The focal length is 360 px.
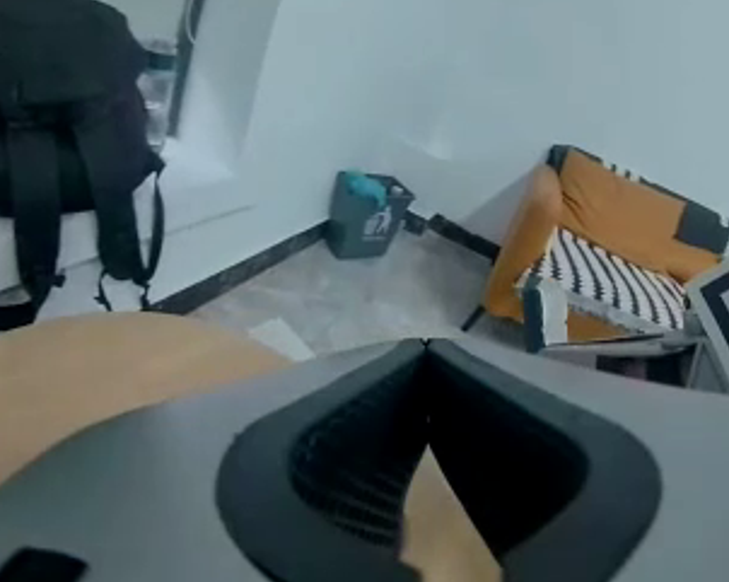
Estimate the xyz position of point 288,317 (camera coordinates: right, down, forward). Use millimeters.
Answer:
(-212, 77, 1066)

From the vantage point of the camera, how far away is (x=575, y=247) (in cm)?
105.9

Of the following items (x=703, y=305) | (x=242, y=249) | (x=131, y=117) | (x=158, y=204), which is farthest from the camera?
(x=242, y=249)

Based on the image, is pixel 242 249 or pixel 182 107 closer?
pixel 182 107

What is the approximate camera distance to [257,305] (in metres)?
1.061

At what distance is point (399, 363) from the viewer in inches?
3.98

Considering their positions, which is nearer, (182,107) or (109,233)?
(109,233)

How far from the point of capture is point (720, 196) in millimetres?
1064

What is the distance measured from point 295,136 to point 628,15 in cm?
137.1

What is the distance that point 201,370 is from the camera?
0.351m

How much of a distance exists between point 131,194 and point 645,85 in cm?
168.6

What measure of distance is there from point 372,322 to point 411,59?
3.123 ft

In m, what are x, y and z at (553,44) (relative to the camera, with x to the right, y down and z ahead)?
(0.756, -0.952, 1.095)

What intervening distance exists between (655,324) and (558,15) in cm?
121.7

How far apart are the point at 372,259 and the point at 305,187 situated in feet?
1.418

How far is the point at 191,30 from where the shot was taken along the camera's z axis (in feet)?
2.236

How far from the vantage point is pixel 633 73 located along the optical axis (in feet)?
3.314

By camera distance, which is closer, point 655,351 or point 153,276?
point 655,351

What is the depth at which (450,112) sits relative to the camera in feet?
4.670

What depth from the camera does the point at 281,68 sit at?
0.694 meters

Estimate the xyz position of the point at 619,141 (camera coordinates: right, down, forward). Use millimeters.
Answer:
(1031, -549, 1164)

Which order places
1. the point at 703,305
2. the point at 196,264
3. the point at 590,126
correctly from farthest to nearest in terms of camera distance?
1. the point at 590,126
2. the point at 196,264
3. the point at 703,305

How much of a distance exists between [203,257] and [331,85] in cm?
55.3
